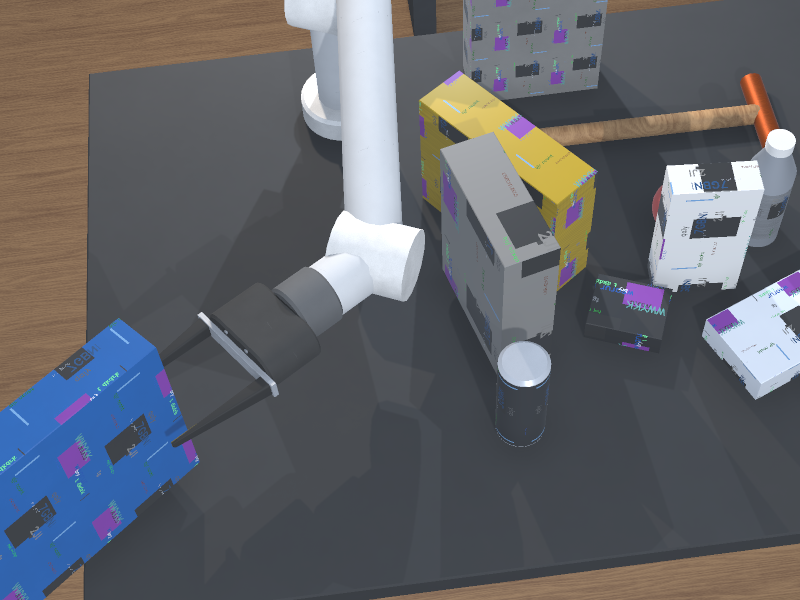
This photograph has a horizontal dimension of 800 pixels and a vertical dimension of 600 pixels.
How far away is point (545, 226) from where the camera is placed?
1332 mm

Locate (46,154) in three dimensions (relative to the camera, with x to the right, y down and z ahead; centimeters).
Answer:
(-73.8, -30.4, 283.0)

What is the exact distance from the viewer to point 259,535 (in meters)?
1.393

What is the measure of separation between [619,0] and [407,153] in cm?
150.9

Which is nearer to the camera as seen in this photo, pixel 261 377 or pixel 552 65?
pixel 261 377

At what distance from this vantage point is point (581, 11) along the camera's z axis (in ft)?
5.255

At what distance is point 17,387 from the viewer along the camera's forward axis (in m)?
2.515

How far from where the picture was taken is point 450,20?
3.002m

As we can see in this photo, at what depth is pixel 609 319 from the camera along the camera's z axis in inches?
58.59

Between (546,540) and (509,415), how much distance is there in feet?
0.432

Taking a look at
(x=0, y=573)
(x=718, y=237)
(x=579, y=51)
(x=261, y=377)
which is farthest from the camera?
(x=579, y=51)

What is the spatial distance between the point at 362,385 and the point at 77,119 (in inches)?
63.30

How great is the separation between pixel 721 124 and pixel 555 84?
0.210 m

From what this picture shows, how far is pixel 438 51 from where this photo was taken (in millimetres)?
1764

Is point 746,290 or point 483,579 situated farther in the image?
point 746,290

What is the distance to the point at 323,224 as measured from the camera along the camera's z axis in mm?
1614

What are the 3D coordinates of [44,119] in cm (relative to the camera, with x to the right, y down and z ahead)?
(-75.6, -38.4, 288.5)
